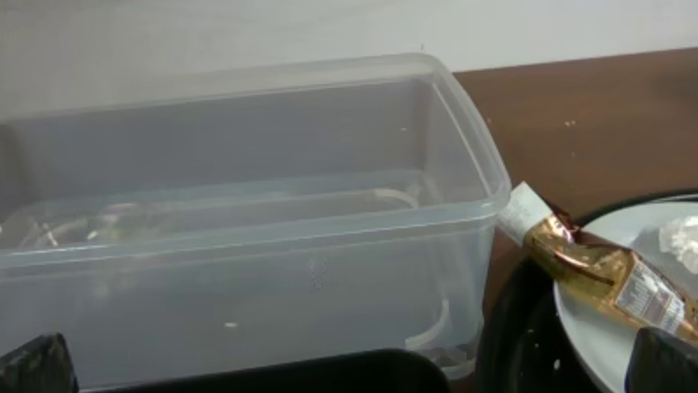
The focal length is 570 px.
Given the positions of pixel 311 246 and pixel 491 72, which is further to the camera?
pixel 491 72

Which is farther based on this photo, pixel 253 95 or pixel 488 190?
pixel 253 95

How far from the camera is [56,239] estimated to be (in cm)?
41.3

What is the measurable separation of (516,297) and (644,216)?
110 mm

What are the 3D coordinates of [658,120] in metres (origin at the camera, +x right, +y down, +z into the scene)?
(0.279, -0.069, 0.505)

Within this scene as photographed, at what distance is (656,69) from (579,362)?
0.428 meters

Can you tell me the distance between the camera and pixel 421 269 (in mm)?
267

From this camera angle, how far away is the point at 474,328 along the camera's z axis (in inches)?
11.87

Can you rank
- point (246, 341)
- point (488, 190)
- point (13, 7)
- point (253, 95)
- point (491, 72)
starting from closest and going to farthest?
1. point (488, 190)
2. point (246, 341)
3. point (253, 95)
4. point (13, 7)
5. point (491, 72)

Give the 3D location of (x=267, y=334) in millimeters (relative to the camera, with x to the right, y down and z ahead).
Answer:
(-41, 69, 290)

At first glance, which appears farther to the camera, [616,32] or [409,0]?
[616,32]

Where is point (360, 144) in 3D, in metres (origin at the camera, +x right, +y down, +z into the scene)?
(0.008, -0.039, 0.422)

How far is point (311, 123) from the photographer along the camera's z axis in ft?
1.343

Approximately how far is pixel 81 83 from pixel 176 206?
240 mm

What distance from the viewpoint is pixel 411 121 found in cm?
40.6

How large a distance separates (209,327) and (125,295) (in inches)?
1.71

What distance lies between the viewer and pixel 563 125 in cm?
50.7

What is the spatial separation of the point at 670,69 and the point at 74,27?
0.614m

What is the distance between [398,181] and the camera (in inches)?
17.03

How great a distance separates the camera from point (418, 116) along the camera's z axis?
401 mm

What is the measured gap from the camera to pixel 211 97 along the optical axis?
0.397 m

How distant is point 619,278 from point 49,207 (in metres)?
0.396

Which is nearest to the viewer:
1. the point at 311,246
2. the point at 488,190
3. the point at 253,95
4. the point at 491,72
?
the point at 311,246
